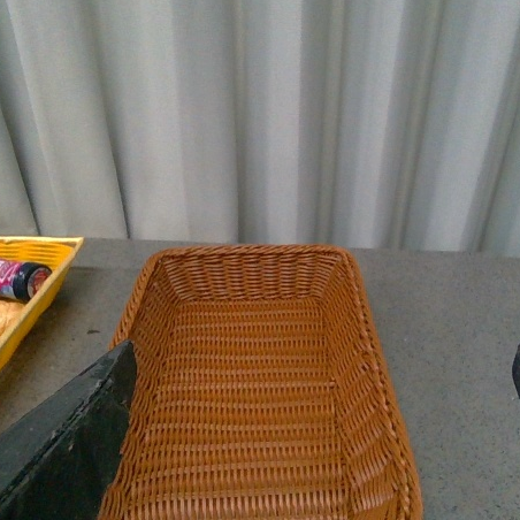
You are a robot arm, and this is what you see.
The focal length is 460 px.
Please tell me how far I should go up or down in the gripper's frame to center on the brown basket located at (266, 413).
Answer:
down 261 millimeters
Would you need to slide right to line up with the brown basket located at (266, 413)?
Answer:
nope
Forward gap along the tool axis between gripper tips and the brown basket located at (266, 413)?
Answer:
204 millimeters
